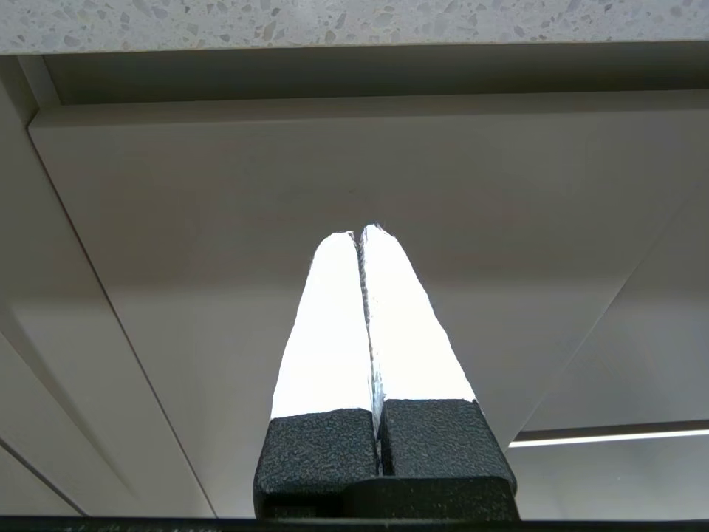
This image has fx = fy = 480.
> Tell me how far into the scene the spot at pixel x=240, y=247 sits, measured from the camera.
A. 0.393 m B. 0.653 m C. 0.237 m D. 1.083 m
C
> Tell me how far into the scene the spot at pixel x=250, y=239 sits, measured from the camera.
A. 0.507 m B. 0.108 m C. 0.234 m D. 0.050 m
C
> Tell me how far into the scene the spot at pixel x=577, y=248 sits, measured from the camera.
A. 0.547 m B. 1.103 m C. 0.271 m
C
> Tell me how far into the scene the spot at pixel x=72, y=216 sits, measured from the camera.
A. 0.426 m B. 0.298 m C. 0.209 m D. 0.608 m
C
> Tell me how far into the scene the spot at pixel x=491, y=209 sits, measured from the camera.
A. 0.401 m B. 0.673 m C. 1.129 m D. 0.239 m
D
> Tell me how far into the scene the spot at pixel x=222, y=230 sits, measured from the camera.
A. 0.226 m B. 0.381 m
A
